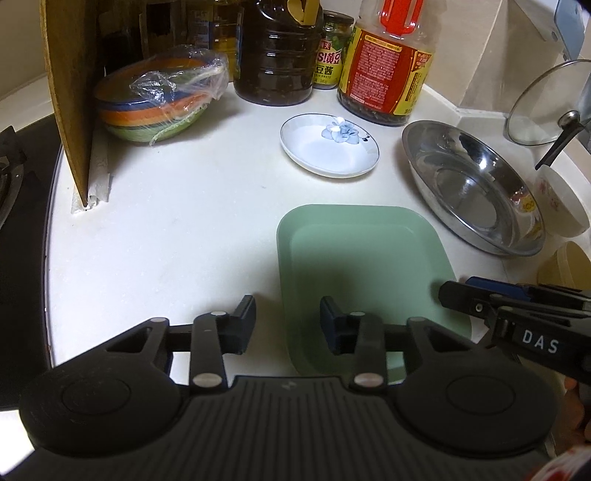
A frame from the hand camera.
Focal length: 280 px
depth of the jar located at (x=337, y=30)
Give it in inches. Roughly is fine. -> It's about 12 in away.
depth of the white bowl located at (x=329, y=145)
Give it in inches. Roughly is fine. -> It's about 11 in away.
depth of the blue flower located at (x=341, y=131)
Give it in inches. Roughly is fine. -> It's about 12 in away.
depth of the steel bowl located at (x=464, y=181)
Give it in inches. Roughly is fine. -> It's about 11 in away.
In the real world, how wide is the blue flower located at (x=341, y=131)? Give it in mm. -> That'd be about 39 mm.
